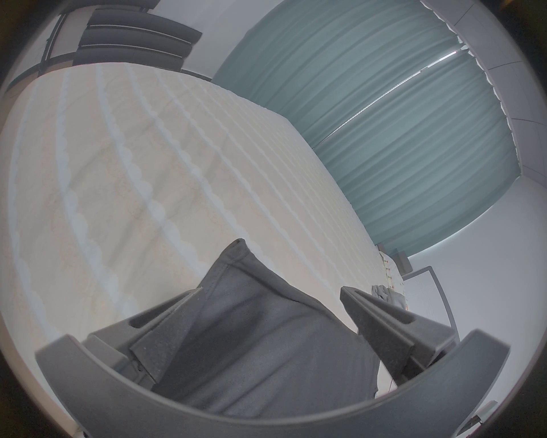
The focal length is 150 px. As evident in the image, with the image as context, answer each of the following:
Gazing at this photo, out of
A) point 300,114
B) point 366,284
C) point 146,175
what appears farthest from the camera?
point 300,114

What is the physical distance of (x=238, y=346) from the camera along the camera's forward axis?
0.118 meters

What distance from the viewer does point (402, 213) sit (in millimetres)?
1273

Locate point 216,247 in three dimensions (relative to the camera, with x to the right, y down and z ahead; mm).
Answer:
(-67, 34, 167)

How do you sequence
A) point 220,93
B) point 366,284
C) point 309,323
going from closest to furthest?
1. point 309,323
2. point 220,93
3. point 366,284

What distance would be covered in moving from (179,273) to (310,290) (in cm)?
21.5

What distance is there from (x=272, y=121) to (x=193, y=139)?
2.039 ft

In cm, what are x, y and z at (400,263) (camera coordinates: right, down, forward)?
(146.7, 51.4, 134.4)

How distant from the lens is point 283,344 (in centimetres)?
15.0

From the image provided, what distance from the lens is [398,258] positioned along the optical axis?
4.610ft

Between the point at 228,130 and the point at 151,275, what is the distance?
1.106ft

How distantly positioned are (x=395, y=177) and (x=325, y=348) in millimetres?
1606

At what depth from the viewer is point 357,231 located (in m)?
0.804

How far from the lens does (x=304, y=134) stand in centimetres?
134.2

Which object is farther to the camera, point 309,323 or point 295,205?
point 295,205

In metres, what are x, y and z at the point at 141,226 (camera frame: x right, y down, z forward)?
(-0.128, 0.008, 0.114)

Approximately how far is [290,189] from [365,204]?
137.5 centimetres

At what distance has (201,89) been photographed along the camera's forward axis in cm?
32.7

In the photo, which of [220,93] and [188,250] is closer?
[188,250]

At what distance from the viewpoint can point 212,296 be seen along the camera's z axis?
0.130 metres

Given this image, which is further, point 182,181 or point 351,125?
point 351,125

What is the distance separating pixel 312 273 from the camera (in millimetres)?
278

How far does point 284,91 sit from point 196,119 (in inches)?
59.23
